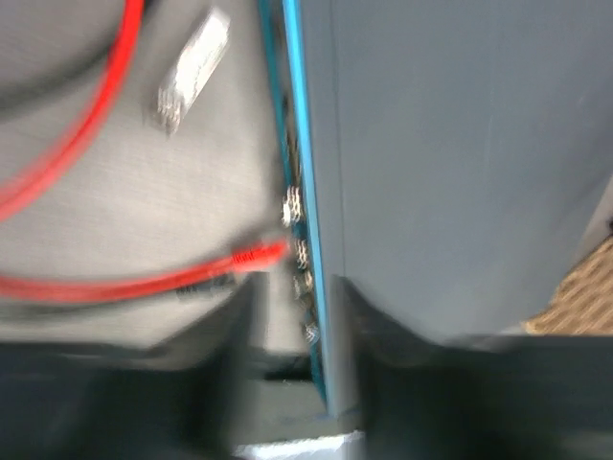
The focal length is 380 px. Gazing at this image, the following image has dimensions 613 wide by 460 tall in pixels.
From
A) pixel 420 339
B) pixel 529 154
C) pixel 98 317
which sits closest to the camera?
pixel 420 339

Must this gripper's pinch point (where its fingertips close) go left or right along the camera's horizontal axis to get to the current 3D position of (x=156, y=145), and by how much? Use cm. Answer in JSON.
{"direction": "left", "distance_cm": 7.6}

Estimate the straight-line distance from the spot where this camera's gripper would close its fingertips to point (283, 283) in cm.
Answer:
14.7

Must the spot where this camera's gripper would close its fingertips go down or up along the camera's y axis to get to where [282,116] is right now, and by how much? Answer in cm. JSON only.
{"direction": "up", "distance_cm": 8.3}

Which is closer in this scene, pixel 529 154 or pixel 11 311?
pixel 11 311

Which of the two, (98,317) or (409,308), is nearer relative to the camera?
(98,317)

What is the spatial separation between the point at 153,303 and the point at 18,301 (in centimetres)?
7.4

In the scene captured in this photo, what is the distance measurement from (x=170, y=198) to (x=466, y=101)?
0.178 m

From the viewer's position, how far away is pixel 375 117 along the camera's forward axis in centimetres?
19.2

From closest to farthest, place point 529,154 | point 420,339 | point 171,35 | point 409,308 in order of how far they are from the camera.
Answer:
1. point 420,339
2. point 171,35
3. point 529,154
4. point 409,308

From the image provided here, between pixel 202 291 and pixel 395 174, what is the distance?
14.8cm

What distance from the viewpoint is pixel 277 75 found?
19.4 centimetres

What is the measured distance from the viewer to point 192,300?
265 mm

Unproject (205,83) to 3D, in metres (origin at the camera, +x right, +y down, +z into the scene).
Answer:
(-0.052, -0.075, 0.189)

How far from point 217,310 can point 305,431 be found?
16.06 inches

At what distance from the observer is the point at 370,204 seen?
0.225 metres

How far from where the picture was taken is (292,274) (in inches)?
11.53

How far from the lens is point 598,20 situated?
22.1 cm

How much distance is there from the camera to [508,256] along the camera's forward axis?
33.5 cm

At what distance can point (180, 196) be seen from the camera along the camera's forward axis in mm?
218

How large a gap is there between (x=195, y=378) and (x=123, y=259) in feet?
0.668

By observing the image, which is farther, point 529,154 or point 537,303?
point 537,303

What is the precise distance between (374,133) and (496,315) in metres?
0.294

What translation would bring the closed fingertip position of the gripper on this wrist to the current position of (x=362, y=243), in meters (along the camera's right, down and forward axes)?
(0.039, -0.011, 0.092)

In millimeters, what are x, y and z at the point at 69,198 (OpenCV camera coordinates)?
(-123, -17, 192)

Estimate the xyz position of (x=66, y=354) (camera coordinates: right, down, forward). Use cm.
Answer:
(-2.2, 1.1, 3.3)

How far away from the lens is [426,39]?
0.596 feet
